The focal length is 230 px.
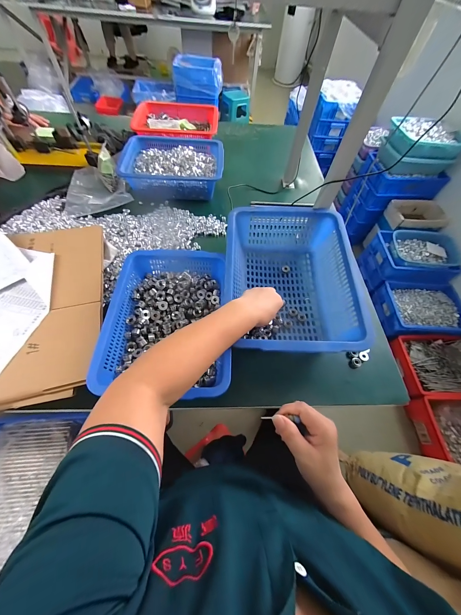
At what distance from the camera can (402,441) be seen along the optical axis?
1.152 m

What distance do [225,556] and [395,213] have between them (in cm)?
191.7

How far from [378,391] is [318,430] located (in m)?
0.267

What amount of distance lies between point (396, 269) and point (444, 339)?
45.5 cm

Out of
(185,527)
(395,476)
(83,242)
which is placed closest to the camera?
(185,527)

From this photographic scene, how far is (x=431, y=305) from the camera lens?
1.333 metres

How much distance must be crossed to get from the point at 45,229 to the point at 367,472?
4.650ft

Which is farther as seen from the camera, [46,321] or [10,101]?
[10,101]

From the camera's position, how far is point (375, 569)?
0.230m

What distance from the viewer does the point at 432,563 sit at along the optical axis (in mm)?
613

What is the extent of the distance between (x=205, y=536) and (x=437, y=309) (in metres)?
1.672

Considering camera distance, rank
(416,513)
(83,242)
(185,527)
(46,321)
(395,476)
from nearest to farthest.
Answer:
(185,527)
(46,321)
(83,242)
(416,513)
(395,476)

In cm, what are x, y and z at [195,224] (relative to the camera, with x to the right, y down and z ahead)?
(-10.7, -25.0, 68.2)

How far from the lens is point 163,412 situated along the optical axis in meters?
0.272

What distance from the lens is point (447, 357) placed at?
1.157m

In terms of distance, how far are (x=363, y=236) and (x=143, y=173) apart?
175.3 cm

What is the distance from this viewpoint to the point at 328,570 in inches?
7.95

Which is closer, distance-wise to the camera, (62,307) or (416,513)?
(62,307)

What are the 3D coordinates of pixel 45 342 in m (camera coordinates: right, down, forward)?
(-0.353, 0.067, 0.429)

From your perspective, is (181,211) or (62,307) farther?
(181,211)

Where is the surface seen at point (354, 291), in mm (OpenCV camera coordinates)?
(245, -31, 446)

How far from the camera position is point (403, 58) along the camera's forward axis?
13.20 inches

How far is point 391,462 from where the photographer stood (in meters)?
0.868
